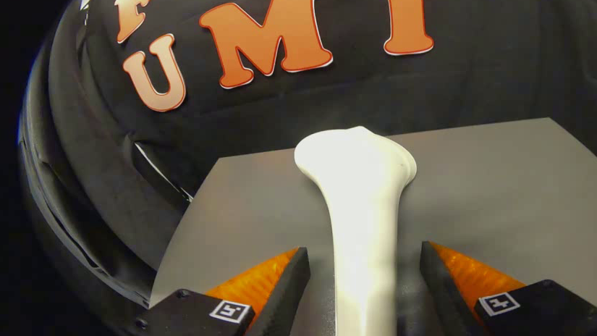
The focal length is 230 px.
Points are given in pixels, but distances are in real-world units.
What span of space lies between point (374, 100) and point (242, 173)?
52.8cm

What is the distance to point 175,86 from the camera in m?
0.65

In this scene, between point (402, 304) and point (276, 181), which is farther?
point (276, 181)

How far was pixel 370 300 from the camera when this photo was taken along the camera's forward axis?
0.323 ft

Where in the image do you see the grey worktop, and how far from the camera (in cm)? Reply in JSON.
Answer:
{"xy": [530, 197], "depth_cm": 11.5}

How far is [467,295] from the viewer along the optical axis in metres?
0.07

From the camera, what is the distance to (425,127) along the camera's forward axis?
718 millimetres

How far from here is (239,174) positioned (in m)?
0.29

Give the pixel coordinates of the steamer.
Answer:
[360, 226]

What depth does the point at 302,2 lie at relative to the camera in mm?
468

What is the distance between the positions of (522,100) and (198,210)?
3.562 feet

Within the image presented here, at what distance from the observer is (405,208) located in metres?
0.17

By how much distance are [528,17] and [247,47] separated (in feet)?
3.26

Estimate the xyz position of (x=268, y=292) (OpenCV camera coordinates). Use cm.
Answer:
(-2.0, 7.1, 10.0)

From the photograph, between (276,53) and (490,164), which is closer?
(490,164)

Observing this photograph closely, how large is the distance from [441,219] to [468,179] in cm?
5.5

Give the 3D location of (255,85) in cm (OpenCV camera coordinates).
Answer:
(-13.9, -26.7, 63.3)

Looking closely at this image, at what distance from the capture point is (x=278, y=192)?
0.794ft

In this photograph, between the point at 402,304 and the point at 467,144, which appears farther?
the point at 467,144
